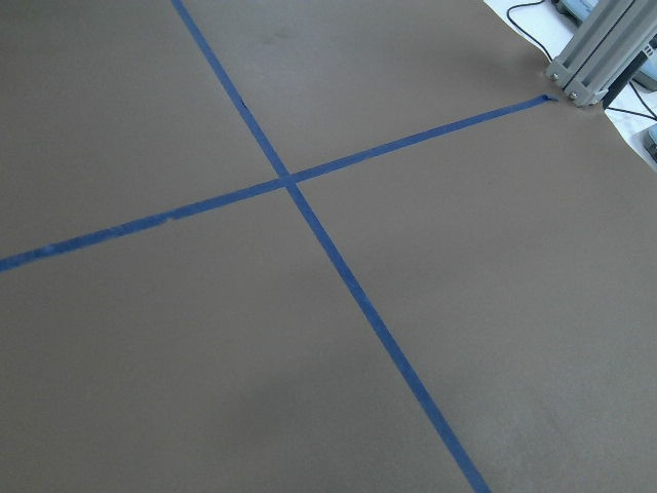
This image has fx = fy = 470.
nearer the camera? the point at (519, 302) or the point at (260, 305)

the point at (260, 305)

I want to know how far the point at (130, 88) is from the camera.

around 41.9 centimetres

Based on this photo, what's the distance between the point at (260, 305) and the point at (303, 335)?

around 3.7 centimetres

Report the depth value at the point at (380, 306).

around 36.1 centimetres

